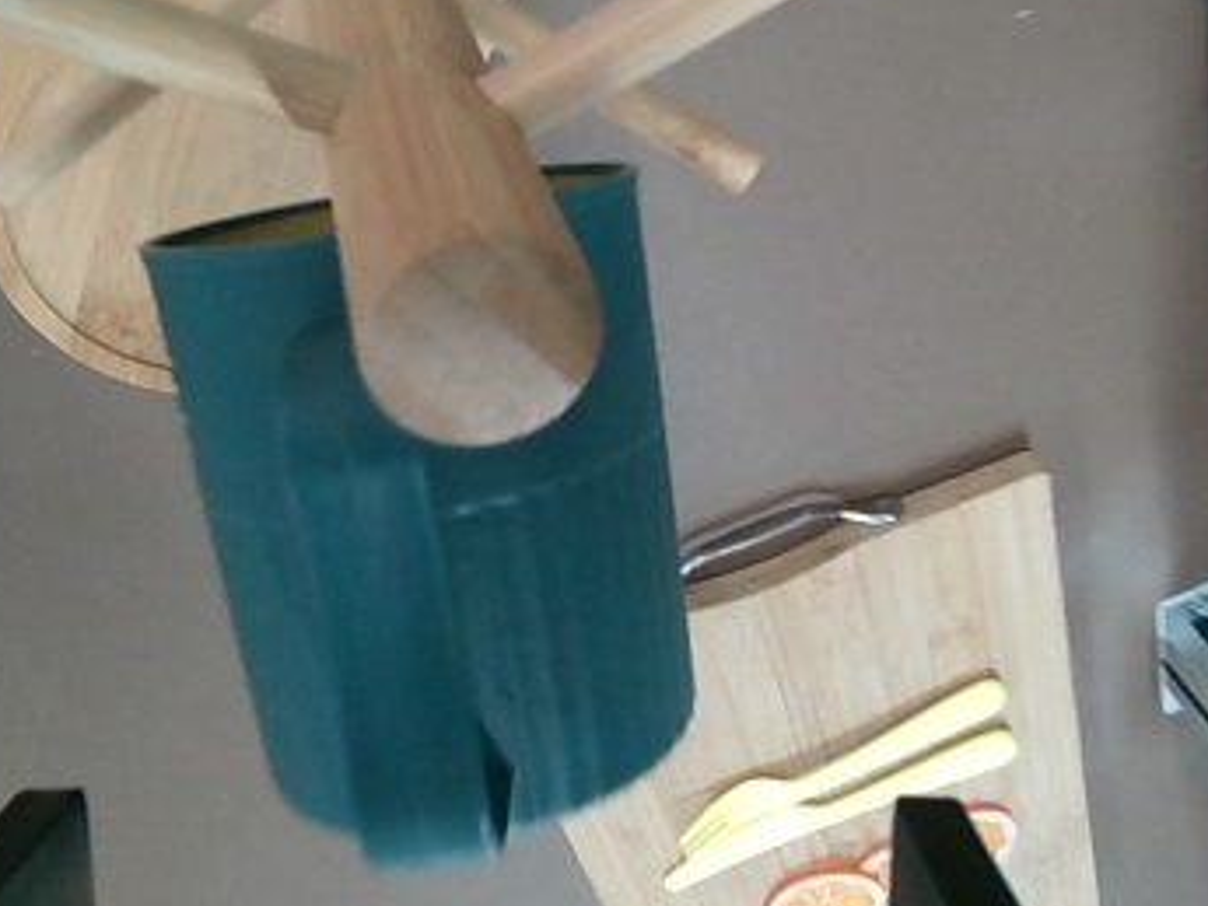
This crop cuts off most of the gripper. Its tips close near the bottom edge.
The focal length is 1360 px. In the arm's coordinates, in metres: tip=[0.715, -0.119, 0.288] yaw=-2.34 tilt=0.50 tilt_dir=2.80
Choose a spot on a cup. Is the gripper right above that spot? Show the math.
Cup: pixel (460, 617)
Spot straight below the gripper: (468, 777)
Gap right in the picture ≈ 0.002 m
Gap up in the picture ≈ 0.020 m
Picture right, in the arm's axes = (cos(yaw), sin(yaw)) = (cos(-2.34), sin(-2.34)) = (-0.696, -0.718)
Picture up, in the arm's axes = (-sin(yaw), cos(yaw)) = (0.718, -0.696)
Move = gap right × picture right + gap up × picture up = 0.002 × (-0.696, -0.718) + 0.020 × (0.718, -0.696) = (0.013, -0.015) m
Target = tip + move = (0.715, -0.119) + (0.013, -0.015) = (0.728, -0.134) m
Length of the move = √(0.013² + (-0.015)²) = 0.01985 m
Lined up (within 0.02 m)? 0.01985 < 0.02, so yes
